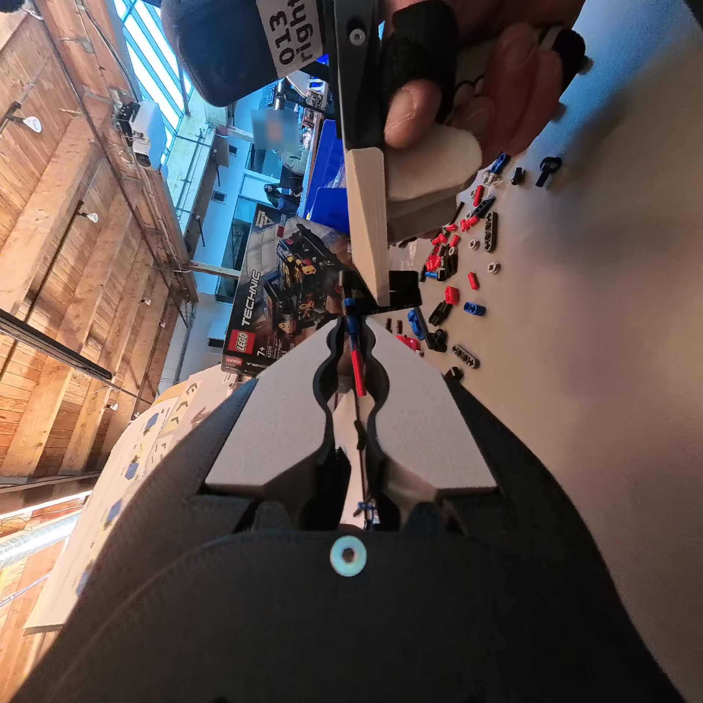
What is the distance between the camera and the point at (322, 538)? The camera is 5.1 cm from the point at (322, 538).
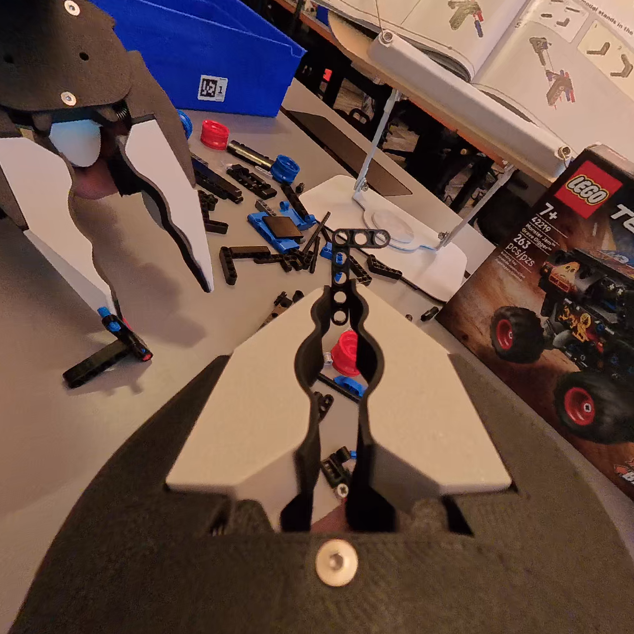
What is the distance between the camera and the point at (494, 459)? The camera is 6.5 cm from the point at (494, 459).
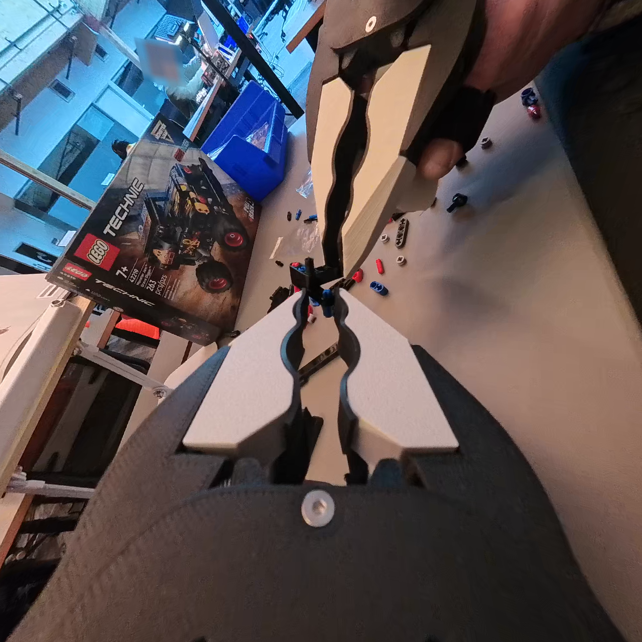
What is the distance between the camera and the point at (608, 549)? The camera is 10.5 cm from the point at (608, 549).
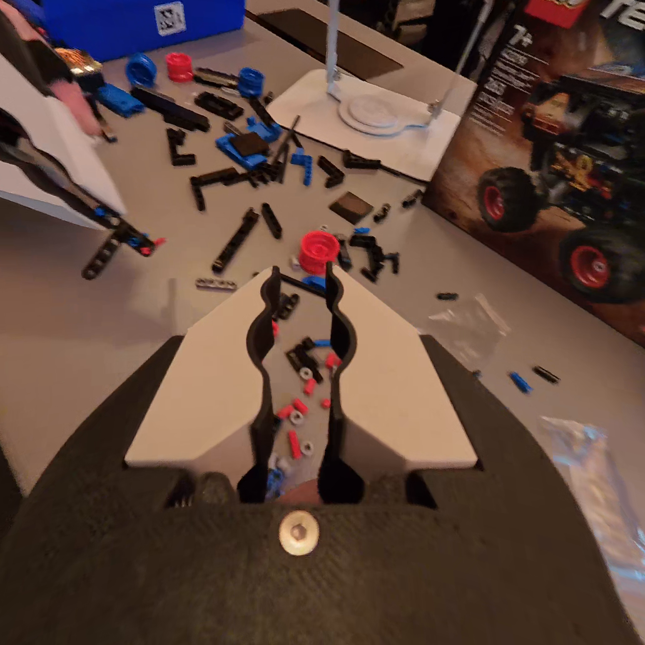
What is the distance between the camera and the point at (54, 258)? The camera is 23.7 cm from the point at (54, 258).
